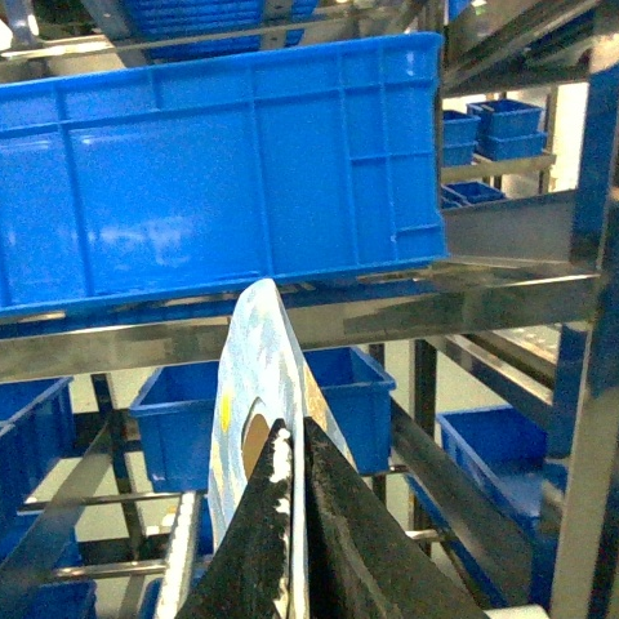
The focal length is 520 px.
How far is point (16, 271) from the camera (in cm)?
37.8
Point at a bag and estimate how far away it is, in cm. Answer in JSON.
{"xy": [252, 374], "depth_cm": 14.3}
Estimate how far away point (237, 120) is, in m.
0.370
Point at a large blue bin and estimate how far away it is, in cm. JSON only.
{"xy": [170, 168], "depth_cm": 36.9}
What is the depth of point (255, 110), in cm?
37.0
